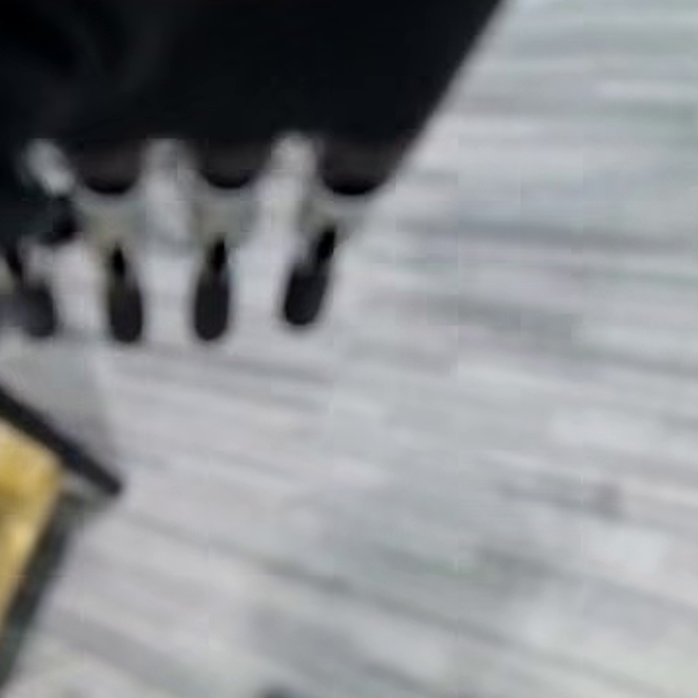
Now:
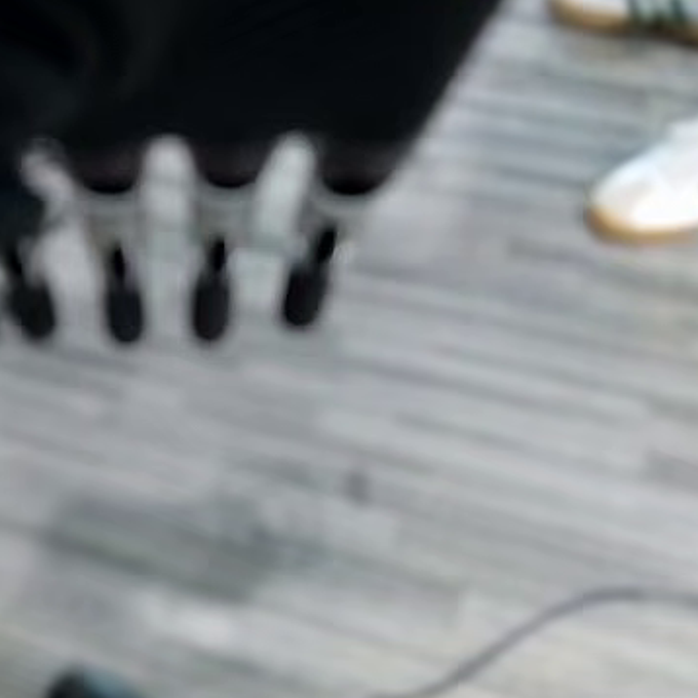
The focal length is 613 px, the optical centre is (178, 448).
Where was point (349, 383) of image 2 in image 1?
[593, 379]
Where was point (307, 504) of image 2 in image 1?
[541, 522]
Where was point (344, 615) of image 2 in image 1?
[595, 655]
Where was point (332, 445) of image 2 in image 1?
[572, 453]
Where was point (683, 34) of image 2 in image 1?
out of view
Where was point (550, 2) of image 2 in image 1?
out of view
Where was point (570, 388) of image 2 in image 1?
out of view
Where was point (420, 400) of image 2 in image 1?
[690, 396]
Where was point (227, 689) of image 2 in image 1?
out of view
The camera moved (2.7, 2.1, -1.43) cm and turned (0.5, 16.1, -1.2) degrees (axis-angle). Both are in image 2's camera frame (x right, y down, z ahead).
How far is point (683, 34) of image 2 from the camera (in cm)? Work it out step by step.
Match in image 1: out of view, so can't triangulate
Depth by eye ≈ 88.8 cm
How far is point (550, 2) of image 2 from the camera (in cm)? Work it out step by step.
Match in image 1: out of view, so can't triangulate
Depth by eye ≈ 94.5 cm
